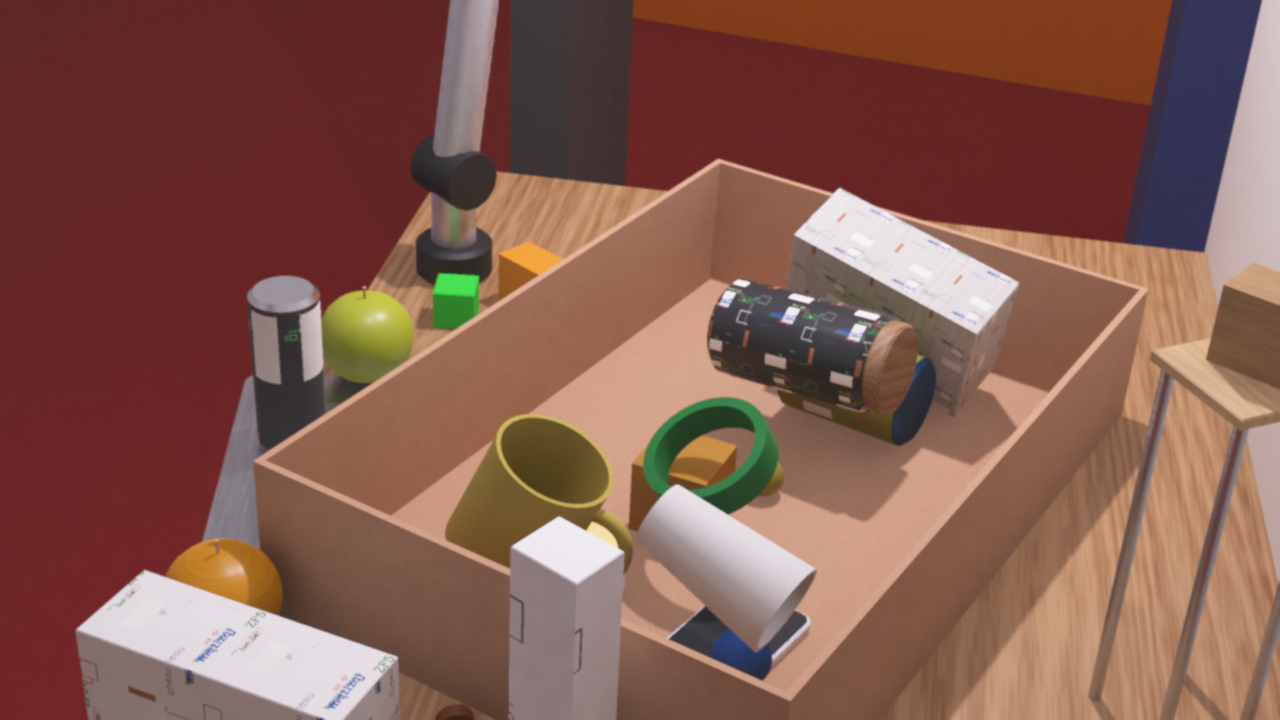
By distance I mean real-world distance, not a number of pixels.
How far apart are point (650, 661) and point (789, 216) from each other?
2.092 feet

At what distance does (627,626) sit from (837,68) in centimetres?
340.0

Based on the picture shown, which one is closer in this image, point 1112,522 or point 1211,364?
point 1211,364

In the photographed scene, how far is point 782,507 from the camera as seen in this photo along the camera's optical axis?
1.371 m

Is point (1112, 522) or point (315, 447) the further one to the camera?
point (1112, 522)

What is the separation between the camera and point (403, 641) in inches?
46.42

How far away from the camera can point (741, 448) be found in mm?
1438

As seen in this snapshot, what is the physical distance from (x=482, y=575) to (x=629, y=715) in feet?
0.404

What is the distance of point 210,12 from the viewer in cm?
444.8

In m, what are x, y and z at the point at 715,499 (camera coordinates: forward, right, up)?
(1.234, 0.051, -0.095)

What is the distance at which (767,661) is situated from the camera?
1.164 m

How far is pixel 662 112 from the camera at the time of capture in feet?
13.258

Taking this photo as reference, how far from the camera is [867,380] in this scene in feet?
4.405

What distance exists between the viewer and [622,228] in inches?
59.24

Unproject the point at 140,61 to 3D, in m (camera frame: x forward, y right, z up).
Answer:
(4.159, -1.145, 0.684)

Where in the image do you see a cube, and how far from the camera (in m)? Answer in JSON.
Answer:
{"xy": [455, 300], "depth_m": 1.569}

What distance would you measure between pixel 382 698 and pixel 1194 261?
1013mm

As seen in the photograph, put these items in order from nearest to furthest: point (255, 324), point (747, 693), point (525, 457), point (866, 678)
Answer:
point (747, 693)
point (866, 678)
point (525, 457)
point (255, 324)

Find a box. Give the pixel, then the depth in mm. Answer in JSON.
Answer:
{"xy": [907, 288], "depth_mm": 1428}
